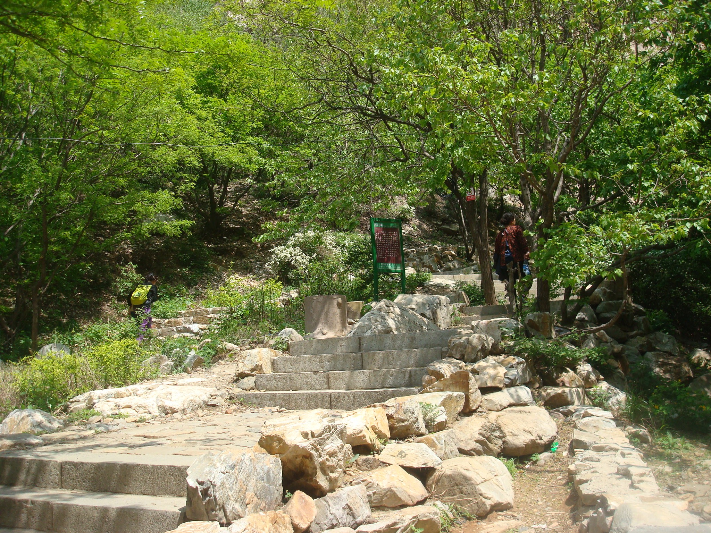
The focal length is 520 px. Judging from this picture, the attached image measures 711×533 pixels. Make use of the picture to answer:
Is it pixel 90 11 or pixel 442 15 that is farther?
pixel 442 15

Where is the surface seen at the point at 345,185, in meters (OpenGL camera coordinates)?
(-0.19, 1.55, -9.88)

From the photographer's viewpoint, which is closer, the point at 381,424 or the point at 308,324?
the point at 381,424

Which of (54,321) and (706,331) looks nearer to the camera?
(706,331)

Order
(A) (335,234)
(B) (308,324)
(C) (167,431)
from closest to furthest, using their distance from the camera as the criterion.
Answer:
1. (C) (167,431)
2. (B) (308,324)
3. (A) (335,234)

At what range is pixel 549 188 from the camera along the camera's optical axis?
7.61 meters

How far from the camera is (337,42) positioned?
32.8 ft

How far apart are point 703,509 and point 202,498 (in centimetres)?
305

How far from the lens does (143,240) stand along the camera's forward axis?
17766mm

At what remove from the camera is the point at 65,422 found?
5902 mm

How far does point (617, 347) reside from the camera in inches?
312

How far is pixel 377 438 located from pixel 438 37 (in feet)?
20.6

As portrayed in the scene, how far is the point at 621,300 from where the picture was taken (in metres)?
10.5

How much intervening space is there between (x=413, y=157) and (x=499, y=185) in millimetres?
5578

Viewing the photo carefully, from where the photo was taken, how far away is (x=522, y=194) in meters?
9.23

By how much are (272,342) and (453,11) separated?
20.3 feet

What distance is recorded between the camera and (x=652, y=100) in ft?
25.6

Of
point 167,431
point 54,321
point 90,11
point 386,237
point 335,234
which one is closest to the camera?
point 90,11

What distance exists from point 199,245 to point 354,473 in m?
15.7

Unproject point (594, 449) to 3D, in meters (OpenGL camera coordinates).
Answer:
(2.12, -1.62, -4.61)

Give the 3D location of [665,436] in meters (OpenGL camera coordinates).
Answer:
(3.08, -1.69, -5.19)

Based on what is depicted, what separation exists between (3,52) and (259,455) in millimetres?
8074

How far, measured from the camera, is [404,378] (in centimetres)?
659
